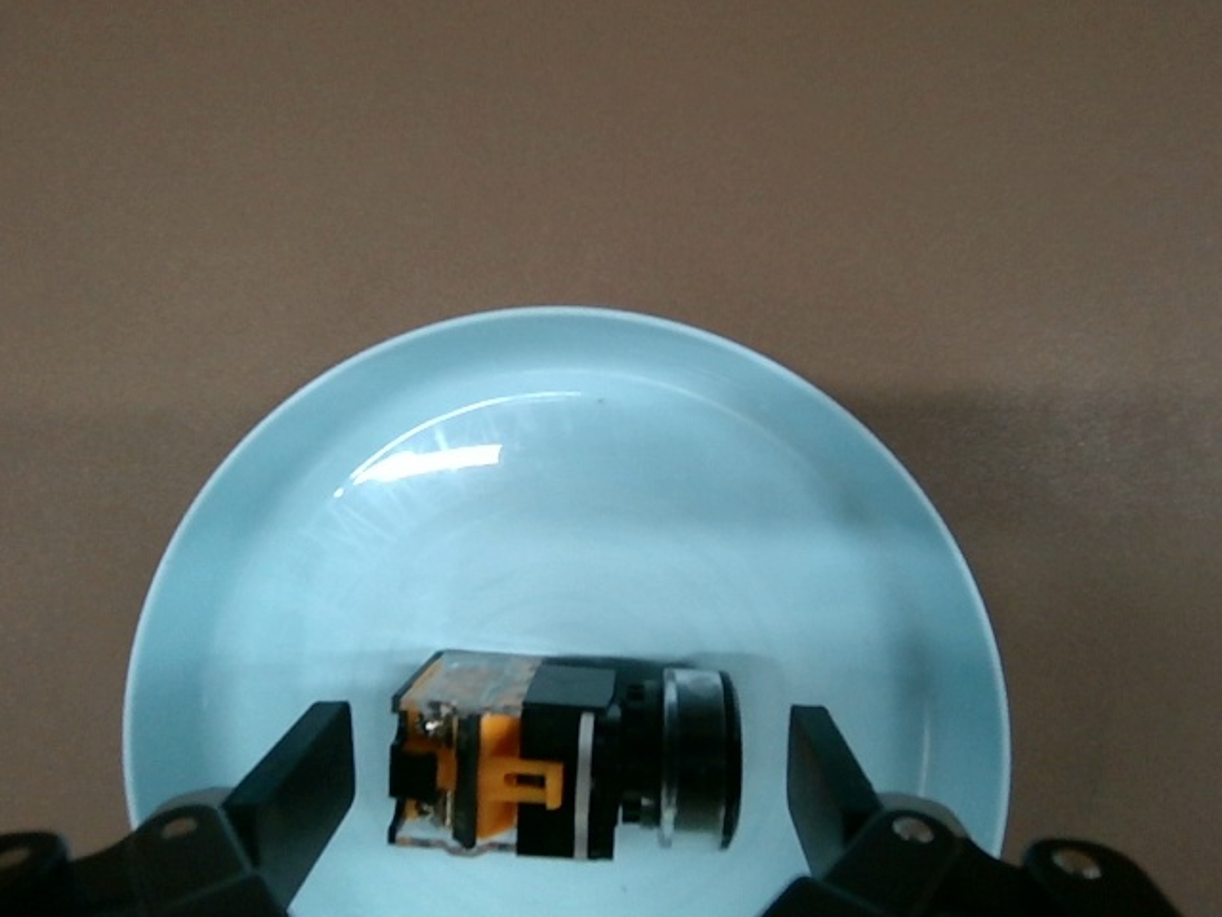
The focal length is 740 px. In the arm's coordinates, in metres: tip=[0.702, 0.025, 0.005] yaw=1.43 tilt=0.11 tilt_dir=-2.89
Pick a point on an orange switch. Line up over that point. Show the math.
Orange switch: at (564, 757)
Spot straight below the gripper: (570, 746)
Gap right in the picture ~ 0.002 m
Gap up in the picture ~ 0.007 m
Picture right, in the arm's axes = (cos(yaw), sin(yaw)) = (cos(1.43), sin(1.43)) = (0.140, 0.990)
Picture up, in the arm's axes = (-sin(yaw), cos(yaw)) = (-0.990, 0.140)
Move = gap right * picture right + gap up * picture up = 0.002 * (0.140, 0.990) + 0.007 * (-0.990, 0.140) = (-0.007, 0.003) m
New position = tip + move = (0.702, 0.025) + (-0.007, 0.003) = (0.695, 0.028) m
Length of the move = sqrt((-0.007)**2 + 0.003**2) = 0.008 m
Lined up before the move (within 0.02 m)? 0.008 < 0.02, so yes
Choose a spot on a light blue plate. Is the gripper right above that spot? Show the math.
Light blue plate: at (571, 480)
Spot straight below the gripper: (570, 746)
Gap right in the picture ~ 0.002 m
Gap up in the picture ~ 0.059 m
Picture right, in the arm's axes = (cos(yaw), sin(yaw)) = (cos(1.43), sin(1.43)) = (0.140, 0.990)
Picture up, in the arm's axes = (-sin(yaw), cos(yaw)) = (-0.990, 0.140)
Move = gap right * picture right + gap up * picture up = 0.002 * (0.140, 0.990) + 0.059 * (-0.990, 0.140) = (-0.058, 0.010) m
New position = tip + move = (0.702, 0.025) + (-0.058, 0.010) = (0.644, 0.035) m
Length of the move = sqrt((-0.058)**2 + 0.010**2) = 0.059 m
Lined up (within 0.02 m)? 0.059 >= 0.02, so no
